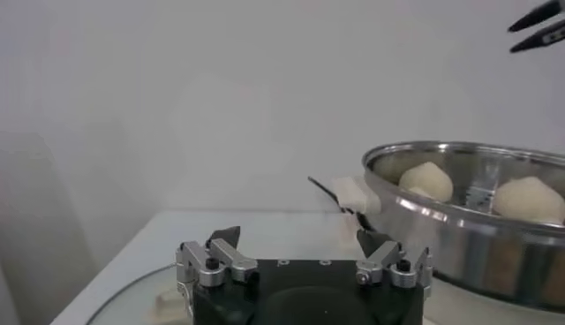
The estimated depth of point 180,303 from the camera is 36.8 centimetres.
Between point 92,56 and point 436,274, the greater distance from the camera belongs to point 92,56.
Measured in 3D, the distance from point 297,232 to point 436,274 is 36.9 centimetres.
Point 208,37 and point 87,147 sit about 37.7 centimetres from each other.
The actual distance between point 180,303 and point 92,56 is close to 54.0 centimetres.
